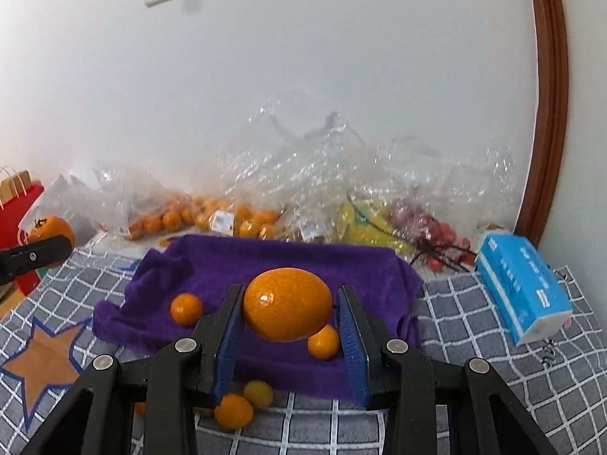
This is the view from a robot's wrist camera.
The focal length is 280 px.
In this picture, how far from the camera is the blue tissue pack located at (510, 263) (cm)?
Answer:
The depth is 27.5 centimeters.
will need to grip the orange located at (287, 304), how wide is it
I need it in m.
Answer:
About 0.035 meters across.
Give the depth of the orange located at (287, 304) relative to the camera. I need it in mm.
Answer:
Its depth is about 103 millimeters.
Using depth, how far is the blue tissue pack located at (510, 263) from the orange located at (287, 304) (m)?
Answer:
~0.330 meters
